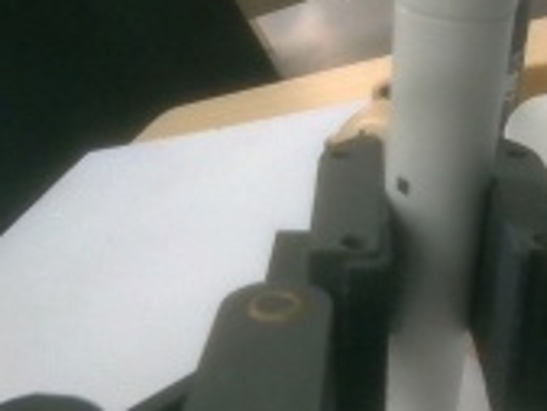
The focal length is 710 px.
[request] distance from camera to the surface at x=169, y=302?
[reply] 393 mm
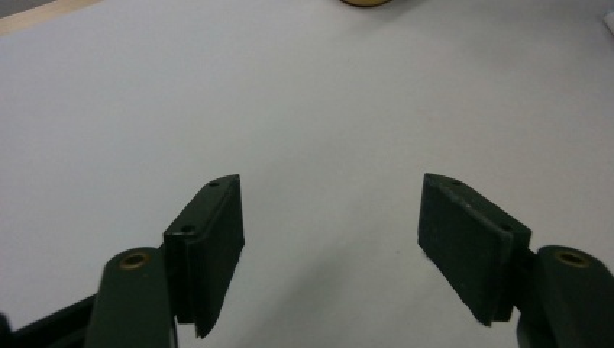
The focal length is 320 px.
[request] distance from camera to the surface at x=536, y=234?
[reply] 148 mm
